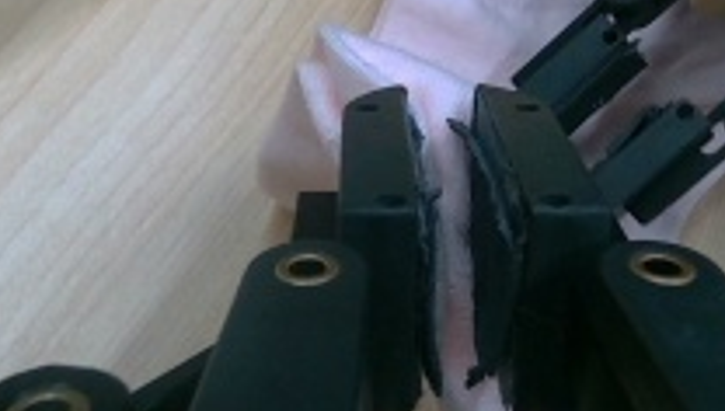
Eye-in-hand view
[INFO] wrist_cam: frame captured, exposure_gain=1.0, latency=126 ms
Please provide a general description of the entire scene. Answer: A black gripper with two jaws, whose inner pads appear worn, extends over a pale pink cloth. The cloth rests on a light surface with a wood grain. Additional black mechanical parts, resembling the fingers of another gripper, are visible at the upper right.
Checking: how far is the spot at pixel (109, 249) from my camera right now? No need to be exact. Answer: The distance between the lens and the spot at pixel (109, 249) is 150 mm.
Estimate the distance from the camera to the spot at pixel (691, 336). No need to be exact. Answer: By my estimate, the spot at pixel (691, 336) is 62 mm from the camera.
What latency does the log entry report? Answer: The log entry reports a latency of 126 ms.
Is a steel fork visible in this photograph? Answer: No, none is visible.
What depth does the camera see the spot at (468, 29) at? No need to be exact. Answer: From the lens, the spot at (468, 29) is about 169 mm away.
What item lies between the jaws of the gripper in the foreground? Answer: A pale pink cloth.
